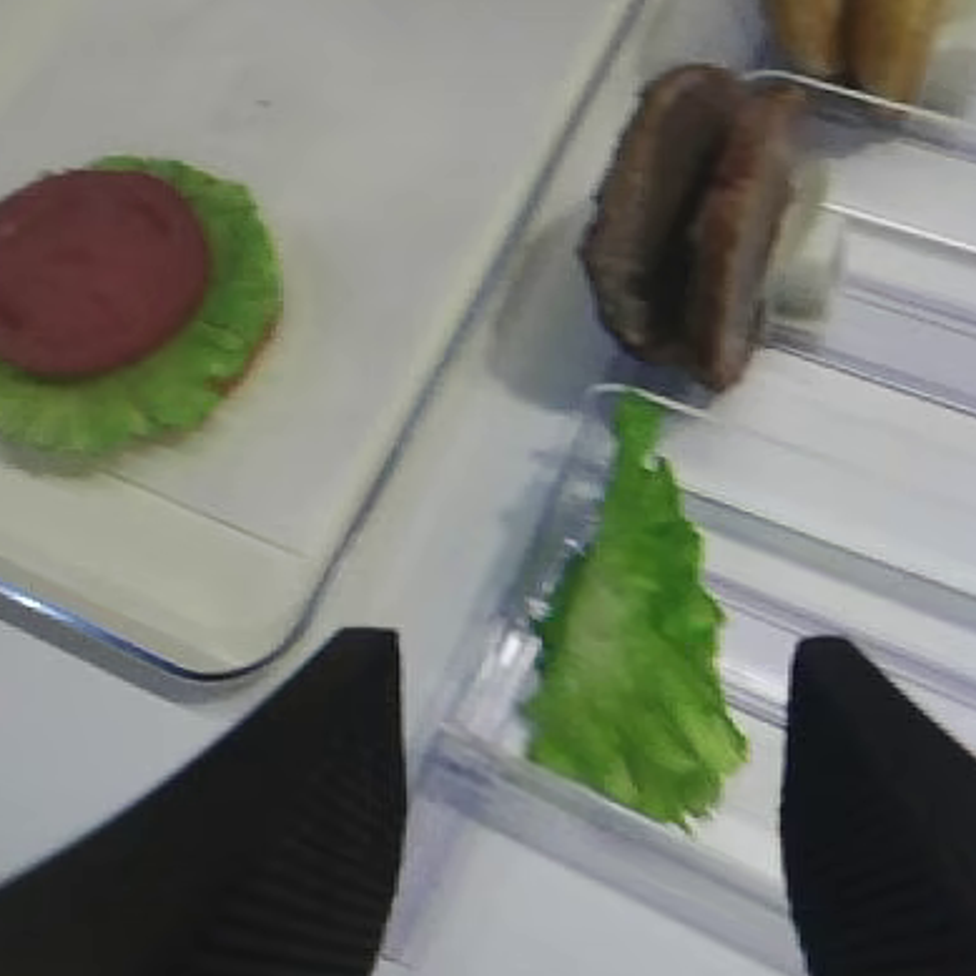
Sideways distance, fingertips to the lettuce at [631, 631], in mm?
6 mm right.
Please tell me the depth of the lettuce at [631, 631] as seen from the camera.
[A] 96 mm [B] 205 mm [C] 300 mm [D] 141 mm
[C] 300 mm
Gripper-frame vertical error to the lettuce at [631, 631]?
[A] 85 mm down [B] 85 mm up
[A] 85 mm down
